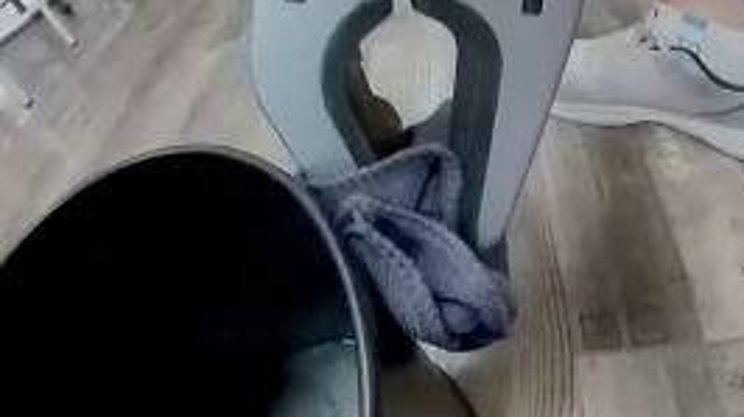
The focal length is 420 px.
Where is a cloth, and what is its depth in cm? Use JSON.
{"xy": [420, 267], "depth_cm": 13.2}
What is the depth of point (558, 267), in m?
0.350
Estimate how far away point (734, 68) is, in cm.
29.0
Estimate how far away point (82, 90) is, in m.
0.994
